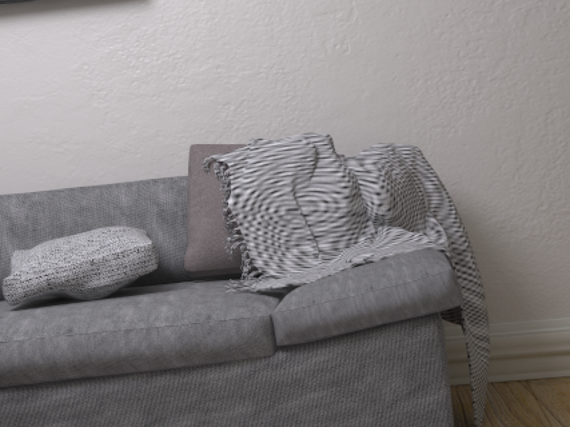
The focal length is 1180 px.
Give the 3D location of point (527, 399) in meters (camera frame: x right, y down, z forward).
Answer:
(0.70, 0.54, 3.45)

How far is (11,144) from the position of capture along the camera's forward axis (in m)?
3.83

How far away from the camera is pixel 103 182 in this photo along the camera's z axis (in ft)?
12.5

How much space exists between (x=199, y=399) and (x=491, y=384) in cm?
134

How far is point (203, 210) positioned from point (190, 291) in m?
0.38

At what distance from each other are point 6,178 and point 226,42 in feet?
2.78

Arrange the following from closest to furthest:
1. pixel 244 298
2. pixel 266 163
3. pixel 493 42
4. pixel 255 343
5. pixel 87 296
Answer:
pixel 255 343
pixel 244 298
pixel 87 296
pixel 266 163
pixel 493 42

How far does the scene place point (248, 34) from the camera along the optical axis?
3740 mm

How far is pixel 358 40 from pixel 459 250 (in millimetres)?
769

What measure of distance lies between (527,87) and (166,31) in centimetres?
115

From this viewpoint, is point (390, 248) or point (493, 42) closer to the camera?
point (390, 248)

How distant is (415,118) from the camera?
3.71 metres

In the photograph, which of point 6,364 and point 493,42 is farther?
point 493,42

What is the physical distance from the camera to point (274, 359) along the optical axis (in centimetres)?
263

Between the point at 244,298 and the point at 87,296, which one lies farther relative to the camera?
the point at 87,296

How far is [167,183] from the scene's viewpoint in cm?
350

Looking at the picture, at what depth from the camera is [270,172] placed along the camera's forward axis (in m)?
3.27

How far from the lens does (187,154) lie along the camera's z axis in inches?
149

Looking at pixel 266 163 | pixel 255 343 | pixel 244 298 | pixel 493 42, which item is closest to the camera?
pixel 255 343

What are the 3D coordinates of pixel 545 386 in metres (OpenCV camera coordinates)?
(0.79, 0.52, 3.61)

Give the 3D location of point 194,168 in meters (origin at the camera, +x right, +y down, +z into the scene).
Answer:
(-0.26, -0.13, 3.36)

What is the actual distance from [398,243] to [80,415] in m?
0.95

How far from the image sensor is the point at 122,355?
2640mm
